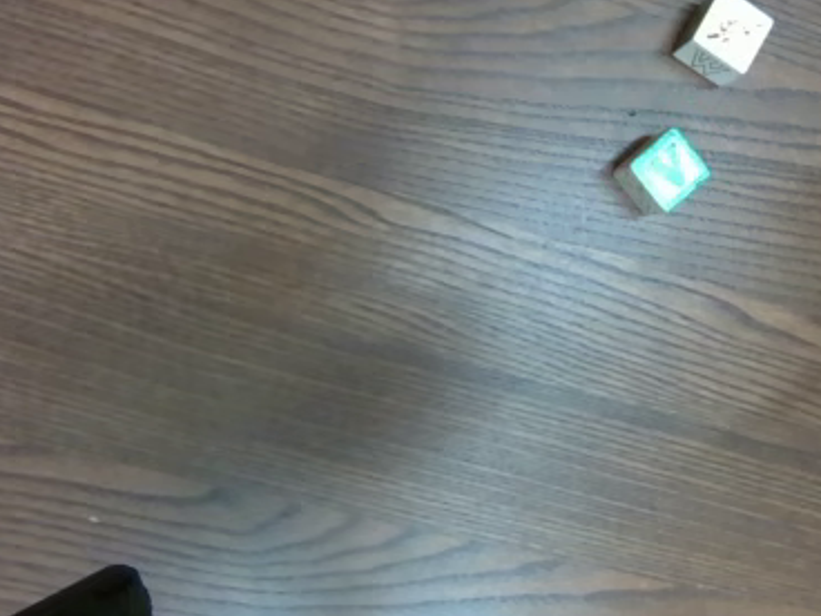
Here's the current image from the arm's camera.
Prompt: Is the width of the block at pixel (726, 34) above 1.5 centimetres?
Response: yep

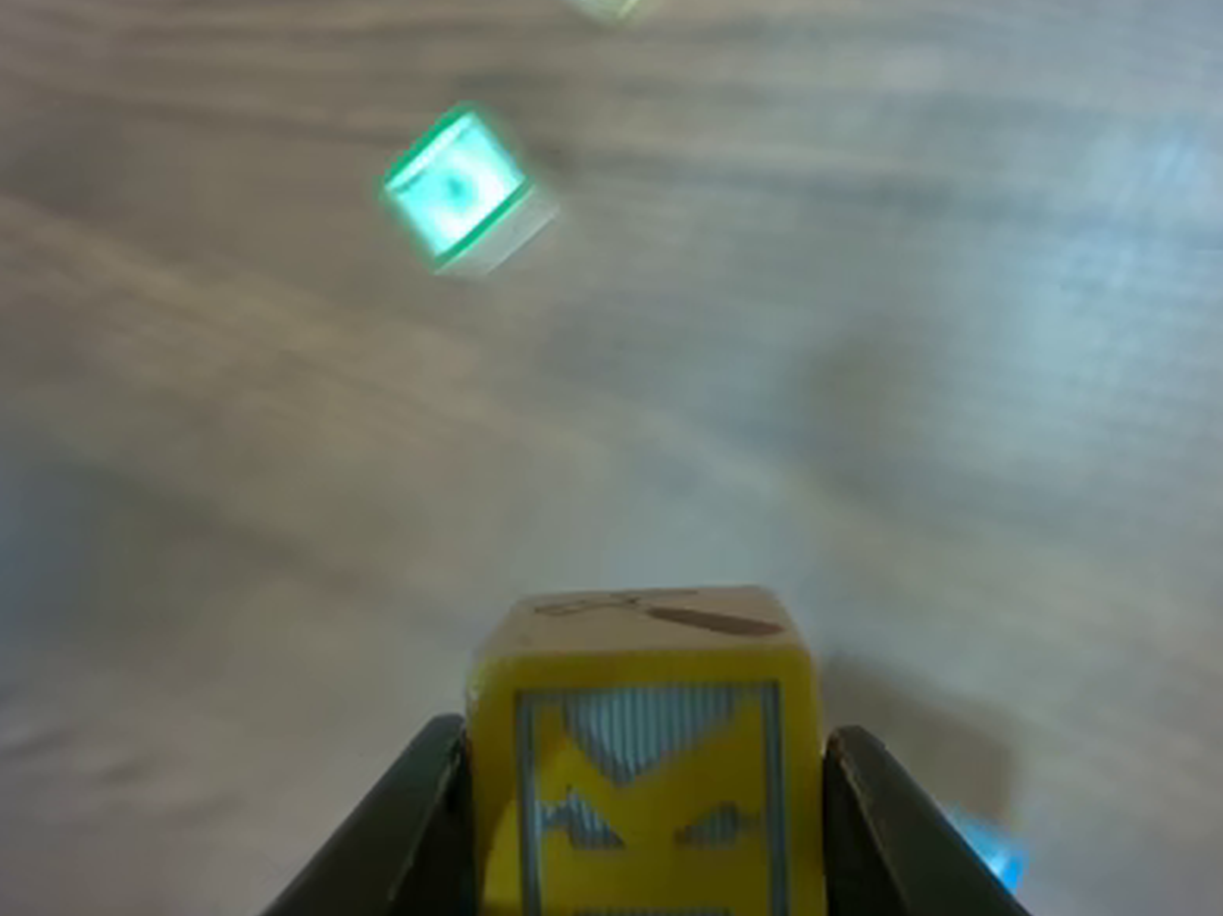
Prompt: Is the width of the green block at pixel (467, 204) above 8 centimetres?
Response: nope

